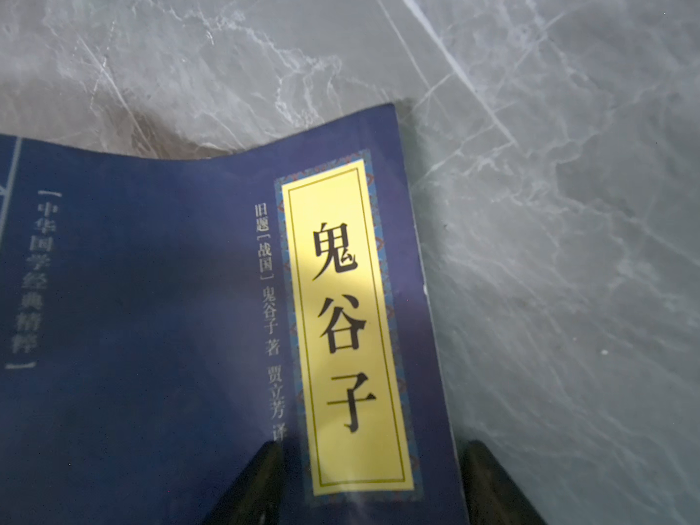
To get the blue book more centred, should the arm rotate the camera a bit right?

no

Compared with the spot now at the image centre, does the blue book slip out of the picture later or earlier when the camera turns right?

earlier

